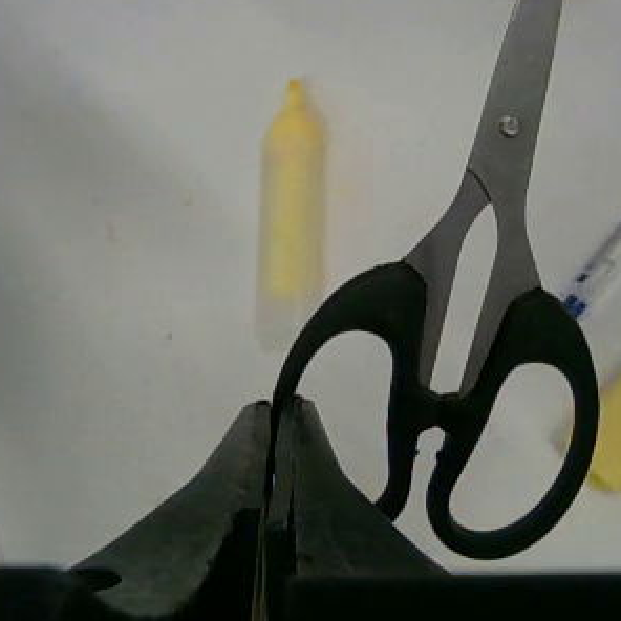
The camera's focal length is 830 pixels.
the highlighter measured length:
10.2 cm
farther from viewpoint the scissors vs the highlighter:
The highlighter
